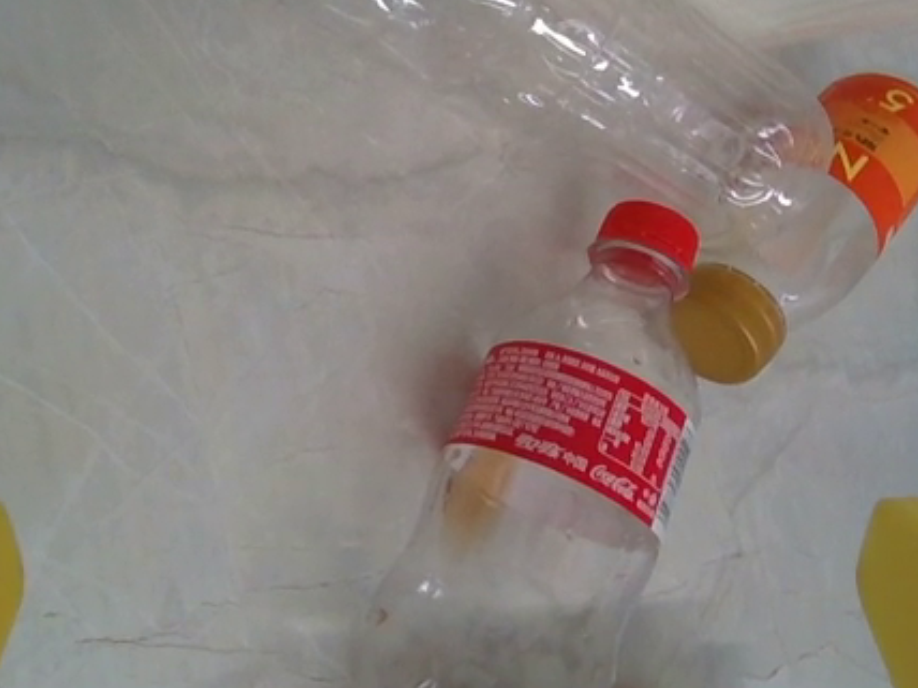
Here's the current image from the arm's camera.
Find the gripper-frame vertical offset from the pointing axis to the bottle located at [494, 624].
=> down by 9.7 cm
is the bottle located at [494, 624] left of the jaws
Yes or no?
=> no
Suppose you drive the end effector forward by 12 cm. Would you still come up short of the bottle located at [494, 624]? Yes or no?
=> no
